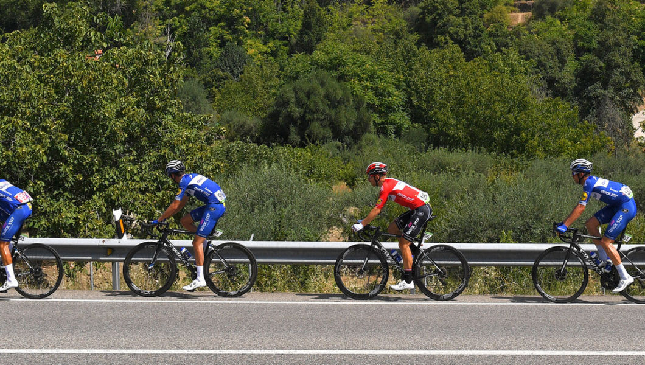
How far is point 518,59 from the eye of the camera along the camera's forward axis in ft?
210

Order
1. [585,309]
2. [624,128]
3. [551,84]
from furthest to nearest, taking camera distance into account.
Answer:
[551,84] → [624,128] → [585,309]

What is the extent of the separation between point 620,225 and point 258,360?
502 cm

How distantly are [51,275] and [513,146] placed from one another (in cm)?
4432

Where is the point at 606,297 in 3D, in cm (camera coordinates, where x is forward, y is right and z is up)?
(948, 375, -152)

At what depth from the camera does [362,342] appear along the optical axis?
6785 millimetres

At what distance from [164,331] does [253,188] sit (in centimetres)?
1145

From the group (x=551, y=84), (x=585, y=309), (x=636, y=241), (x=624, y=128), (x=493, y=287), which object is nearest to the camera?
(x=585, y=309)

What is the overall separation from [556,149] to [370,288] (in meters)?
43.2

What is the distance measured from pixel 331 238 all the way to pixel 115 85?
908 cm

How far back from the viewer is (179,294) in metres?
9.52

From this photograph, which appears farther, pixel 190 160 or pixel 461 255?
pixel 190 160

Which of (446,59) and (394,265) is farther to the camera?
(446,59)

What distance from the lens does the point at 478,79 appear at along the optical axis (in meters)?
53.5

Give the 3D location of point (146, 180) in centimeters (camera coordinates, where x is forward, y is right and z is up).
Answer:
(1558, -381, 5)

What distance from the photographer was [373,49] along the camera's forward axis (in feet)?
250

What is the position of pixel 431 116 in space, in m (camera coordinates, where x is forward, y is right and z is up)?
(58.12, 8.84, 5.34)

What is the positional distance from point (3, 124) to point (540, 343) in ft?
38.0

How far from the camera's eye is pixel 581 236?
9055 mm

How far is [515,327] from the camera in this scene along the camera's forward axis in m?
7.50

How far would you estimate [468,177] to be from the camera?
27.2m
